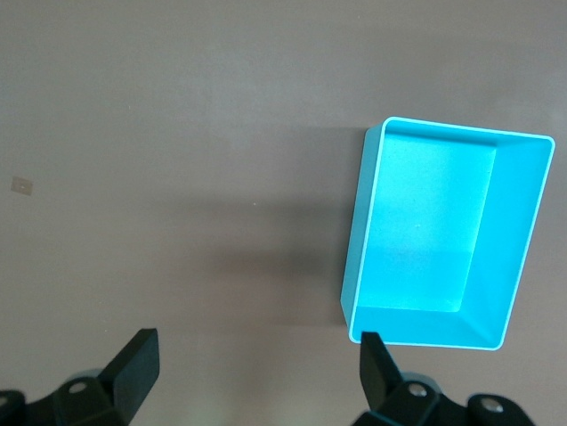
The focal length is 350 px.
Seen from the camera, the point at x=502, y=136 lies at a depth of 0.466 m.
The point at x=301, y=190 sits 0.549 m from the camera.
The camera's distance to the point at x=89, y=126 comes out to 0.511 m.
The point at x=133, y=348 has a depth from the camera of 0.130 m.
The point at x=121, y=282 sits 0.562 m from the camera.
